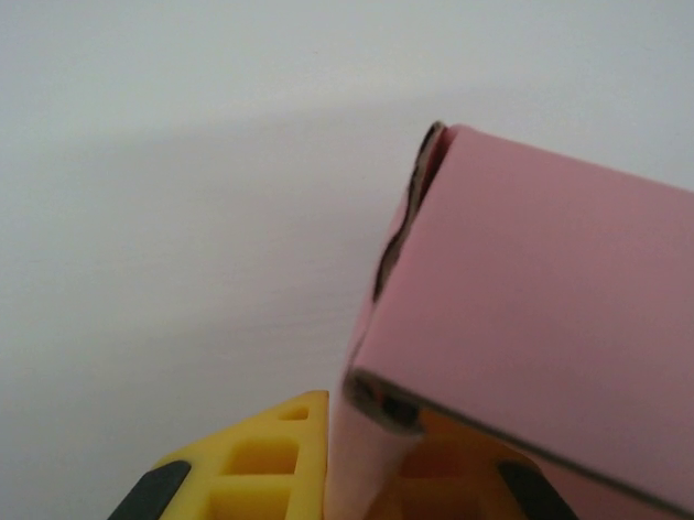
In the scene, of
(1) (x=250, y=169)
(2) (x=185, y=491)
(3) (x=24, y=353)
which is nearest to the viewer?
(2) (x=185, y=491)

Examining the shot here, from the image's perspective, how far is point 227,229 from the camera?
0.498ft

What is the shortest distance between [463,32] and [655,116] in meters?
0.087

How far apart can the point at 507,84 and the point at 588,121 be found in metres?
0.036

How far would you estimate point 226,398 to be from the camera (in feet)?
0.418

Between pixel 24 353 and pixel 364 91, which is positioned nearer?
pixel 24 353

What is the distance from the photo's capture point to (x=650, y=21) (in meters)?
0.196

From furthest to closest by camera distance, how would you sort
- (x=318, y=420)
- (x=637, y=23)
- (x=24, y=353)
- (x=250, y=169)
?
(x=637, y=23) > (x=250, y=169) > (x=24, y=353) > (x=318, y=420)

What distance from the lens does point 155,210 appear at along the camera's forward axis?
156mm

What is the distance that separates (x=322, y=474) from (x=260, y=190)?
11.7 centimetres

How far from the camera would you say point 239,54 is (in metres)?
0.190

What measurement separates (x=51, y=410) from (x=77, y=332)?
2.4 cm

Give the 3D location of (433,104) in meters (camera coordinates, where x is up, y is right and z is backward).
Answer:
(0.064, 0.035, -0.176)

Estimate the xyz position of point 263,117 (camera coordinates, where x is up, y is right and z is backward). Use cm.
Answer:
(5.8, -3.4, -17.4)

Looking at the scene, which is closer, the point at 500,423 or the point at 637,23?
the point at 500,423

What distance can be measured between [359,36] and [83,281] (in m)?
0.152

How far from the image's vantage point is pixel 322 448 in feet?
0.221

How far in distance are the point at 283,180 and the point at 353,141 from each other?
3.2cm

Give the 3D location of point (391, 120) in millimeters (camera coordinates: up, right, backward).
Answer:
(56, 18, -172)

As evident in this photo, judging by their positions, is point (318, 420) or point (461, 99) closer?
point (318, 420)

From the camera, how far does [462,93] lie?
17.8 cm

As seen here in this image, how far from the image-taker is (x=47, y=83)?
18.4cm

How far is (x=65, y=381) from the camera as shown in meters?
0.130
